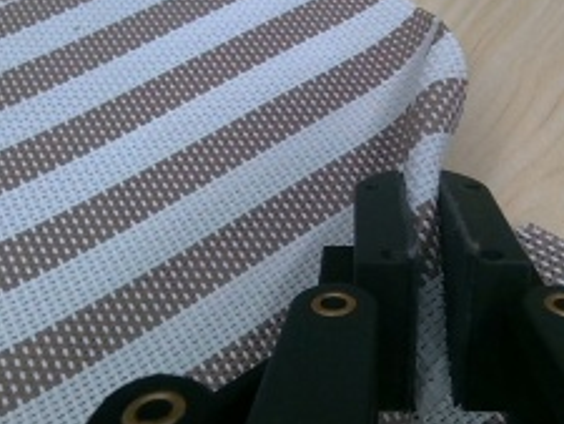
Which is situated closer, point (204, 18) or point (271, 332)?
point (271, 332)

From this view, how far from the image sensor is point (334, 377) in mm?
59

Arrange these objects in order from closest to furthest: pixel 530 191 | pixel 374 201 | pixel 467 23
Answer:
pixel 374 201 < pixel 530 191 < pixel 467 23

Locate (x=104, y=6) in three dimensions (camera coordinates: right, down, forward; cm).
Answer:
(-5.0, -5.9, 16.1)

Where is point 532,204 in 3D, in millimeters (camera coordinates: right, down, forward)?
(57, -2, 118)

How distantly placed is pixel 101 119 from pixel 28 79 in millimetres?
26

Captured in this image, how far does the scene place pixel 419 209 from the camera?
3.71 inches

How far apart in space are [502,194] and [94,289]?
0.286ft

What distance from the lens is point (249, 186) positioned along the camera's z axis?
11.2 centimetres

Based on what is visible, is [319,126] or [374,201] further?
[319,126]

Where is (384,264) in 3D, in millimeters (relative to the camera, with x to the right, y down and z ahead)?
(14, 7, 75)

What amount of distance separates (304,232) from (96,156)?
0.162ft

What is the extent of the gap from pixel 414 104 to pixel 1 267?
8.4 cm

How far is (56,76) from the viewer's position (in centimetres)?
14.0

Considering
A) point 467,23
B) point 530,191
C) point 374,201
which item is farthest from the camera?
point 467,23

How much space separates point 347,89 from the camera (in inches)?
5.01

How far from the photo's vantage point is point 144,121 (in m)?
0.128

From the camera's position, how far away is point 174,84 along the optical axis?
0.440ft

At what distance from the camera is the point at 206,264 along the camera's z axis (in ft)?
0.335

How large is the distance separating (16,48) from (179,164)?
0.207 ft

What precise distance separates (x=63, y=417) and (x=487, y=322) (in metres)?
0.068

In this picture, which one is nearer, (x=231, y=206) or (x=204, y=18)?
(x=231, y=206)

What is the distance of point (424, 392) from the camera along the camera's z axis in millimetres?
86
